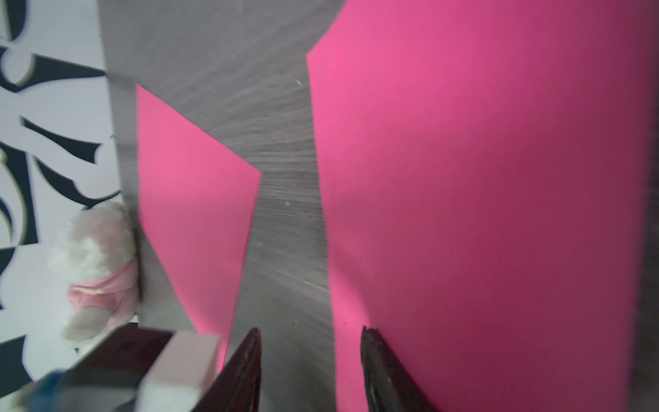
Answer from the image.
- Identify whichever of point (x=256, y=388) and point (x=186, y=79) lies farther from the camera.
= point (x=186, y=79)
- Checking: how far is point (x=189, y=274) from my camera right now (inches)? Number only.
= 10.2
- distance camera point (x=448, y=117)
(Unit: inches) Number only.
= 3.0
- How far off is point (x=50, y=209) from whoever took this picture (inches)? Number only.
= 17.8
- I want to know how far point (x=430, y=59) is from the camera. (Unit: inches) Number only.
= 3.0
- How much distance separates the camera from point (x=443, y=136) (inches)? Number only.
= 3.1
- How distant is point (x=443, y=136) from point (x=430, y=59) (inches)? Number only.
= 0.9
